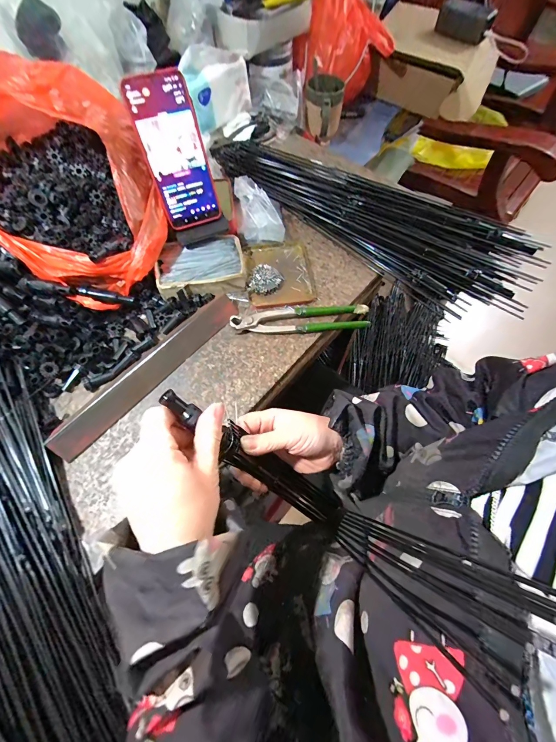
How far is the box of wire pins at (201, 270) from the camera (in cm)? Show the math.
Edge pixels: (154, 274), (245, 262)
Actual size parallel to the image plane ~ 13.8 cm
Size in pixels = sqrt((245 - 154)**2 + (274 - 262)**2) = 92 px
Focal length ~ 310 px
Distance = focal length * actual size / size in pixels = 310 * 13.8 / 92 = 46.5 cm
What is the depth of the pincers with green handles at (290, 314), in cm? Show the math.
Edge pixels: (229, 326), (368, 322)
Actual size parallel to the image plane ~ 20.2 cm
Size in pixels = sqrt((368 - 229)**2 + (326 - 322)**2) = 139 px
Distance = focal length * actual size / size in pixels = 310 * 20.2 / 139 = 45.1 cm
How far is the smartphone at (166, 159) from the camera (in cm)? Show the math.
Edge pixels: (147, 73), (198, 226)
Actual size parallel to the image plane ~ 21.0 cm
Size in pixels = sqrt((198 - 147)**2 + (226 - 73)**2) = 161 px
Distance = focal length * actual size / size in pixels = 310 * 21.0 / 161 = 40.4 cm
